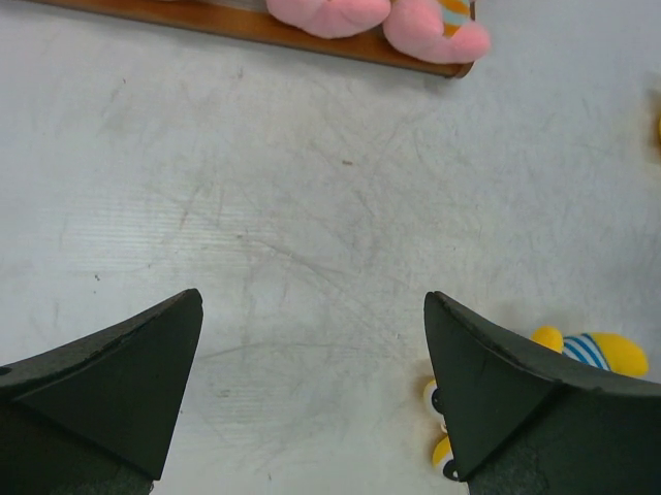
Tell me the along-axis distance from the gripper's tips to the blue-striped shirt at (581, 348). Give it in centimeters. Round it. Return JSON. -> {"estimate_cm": 9}
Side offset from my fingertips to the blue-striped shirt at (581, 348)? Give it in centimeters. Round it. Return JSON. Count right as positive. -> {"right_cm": 24}
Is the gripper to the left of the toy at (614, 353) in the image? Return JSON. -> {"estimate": true}
